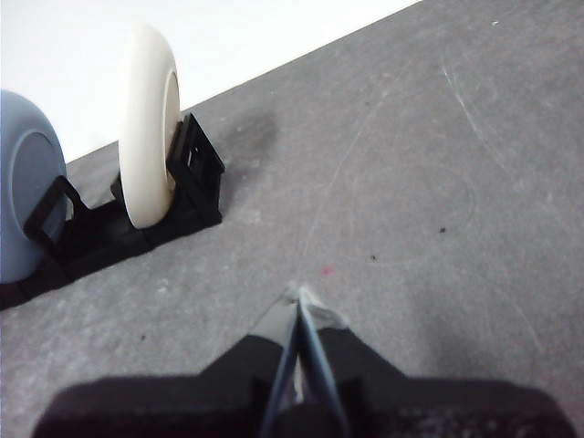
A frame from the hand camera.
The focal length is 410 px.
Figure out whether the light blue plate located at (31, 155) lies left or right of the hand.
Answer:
left
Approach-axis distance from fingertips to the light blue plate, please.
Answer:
30.3 cm
